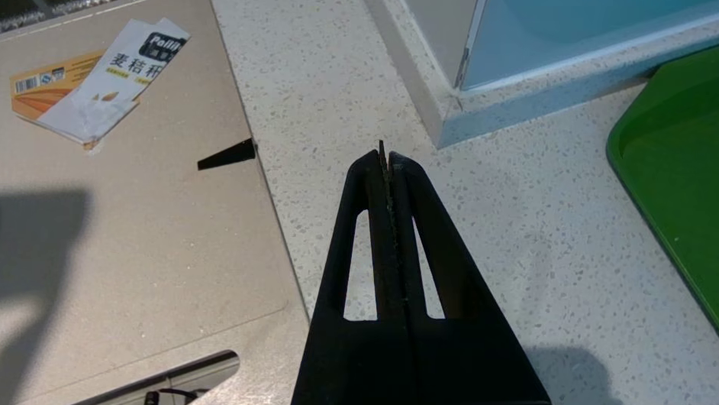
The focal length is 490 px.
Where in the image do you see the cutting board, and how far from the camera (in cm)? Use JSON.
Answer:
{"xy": [78, 228], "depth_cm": 35.9}

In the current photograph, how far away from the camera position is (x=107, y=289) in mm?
342

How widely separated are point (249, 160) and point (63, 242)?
14.8cm

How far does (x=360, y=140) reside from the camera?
38.5cm

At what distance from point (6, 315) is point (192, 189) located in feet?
0.504

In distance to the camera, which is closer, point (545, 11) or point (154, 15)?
point (545, 11)

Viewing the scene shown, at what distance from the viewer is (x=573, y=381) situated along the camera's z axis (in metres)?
0.320

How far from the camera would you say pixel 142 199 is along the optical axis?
367 mm

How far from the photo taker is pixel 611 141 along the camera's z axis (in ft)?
1.214

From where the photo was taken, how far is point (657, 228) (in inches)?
13.62

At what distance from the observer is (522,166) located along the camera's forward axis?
376 mm

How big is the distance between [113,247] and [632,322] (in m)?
0.362

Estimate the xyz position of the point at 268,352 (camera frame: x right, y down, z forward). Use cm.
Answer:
(-6.1, 9.8, 32.5)

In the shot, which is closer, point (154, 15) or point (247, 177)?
point (247, 177)

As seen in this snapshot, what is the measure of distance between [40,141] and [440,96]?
31.9 cm

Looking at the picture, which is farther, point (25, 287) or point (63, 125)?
point (63, 125)

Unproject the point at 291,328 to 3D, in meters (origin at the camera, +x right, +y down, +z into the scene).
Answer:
(-0.047, 0.083, 0.330)

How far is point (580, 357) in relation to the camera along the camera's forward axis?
12.82 inches
